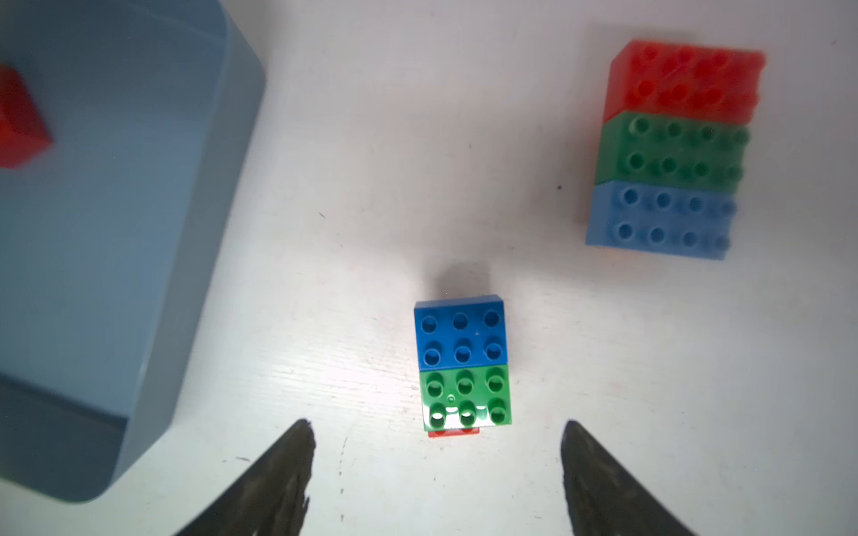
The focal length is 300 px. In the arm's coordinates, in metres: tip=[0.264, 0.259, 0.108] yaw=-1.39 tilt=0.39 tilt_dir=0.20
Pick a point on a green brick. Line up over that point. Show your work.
Green brick: pixel (654, 149)
Spot straight below the gripper: (433, 361)
Gap right in the picture ≈ 0.109 m
Gap up in the picture ≈ 0.102 m
Picture right, in the arm's axes = (cos(yaw), sin(yaw)) = (cos(-1.39), sin(-1.39)) = (0.180, -0.984)
Picture up, in the arm's axes = (-sin(yaw), cos(yaw)) = (0.984, 0.180)
Move = gap right × picture right + gap up × picture up = 0.109 × (0.180, -0.984) + 0.102 × (0.984, 0.180) = (0.120, -0.089) m
Goal = tip + move = (0.264, 0.259) + (0.120, -0.089) = (0.384, 0.170) m
Length of the move = √(0.120² + (-0.089)²) = 0.149 m
Lined up already (within 0.02 m)? 0.149 ≥ 0.02, so no
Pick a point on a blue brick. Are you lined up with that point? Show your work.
Blue brick: pixel (460, 328)
Spot straight below the gripper: (433, 361)
Gap right in the picture ≈ 0.014 m
Gap up in the picture ≈ 0.017 m
Picture right, in the arm's axes = (cos(yaw), sin(yaw)) = (cos(-1.39), sin(-1.39)) = (0.180, -0.984)
Picture up, in the arm's axes = (-sin(yaw), cos(yaw)) = (0.984, 0.180)
Move = gap right × picture right + gap up × picture up = 0.014 × (0.180, -0.984) + 0.017 × (0.984, 0.180) = (0.019, -0.011) m
Goal = tip + move = (0.264, 0.259) + (0.019, -0.011) = (0.283, 0.248) m
Length of the move = √(0.019² + (-0.011)²) = 0.022 m
Lined up (within 0.02 m)? 0.022 ≥ 0.02, so no
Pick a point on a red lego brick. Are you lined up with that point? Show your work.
Red lego brick: pixel (695, 82)
Spot straight below the gripper: (433, 361)
Gap right in the picture ≈ 0.127 m
Gap up in the picture ≈ 0.132 m
Picture right, in the arm's axes = (cos(yaw), sin(yaw)) = (cos(-1.39), sin(-1.39)) = (0.180, -0.984)
Picture up, in the arm's axes = (-sin(yaw), cos(yaw)) = (0.984, 0.180)
Move = gap right × picture right + gap up × picture up = 0.127 × (0.180, -0.984) + 0.132 × (0.984, 0.180) = (0.153, -0.101) m
Goal = tip + move = (0.264, 0.259) + (0.153, -0.101) = (0.417, 0.158) m
Length of the move = √(0.153² + (-0.101)²) = 0.183 m
Lined up (within 0.02 m)? 0.183 ≥ 0.02, so no
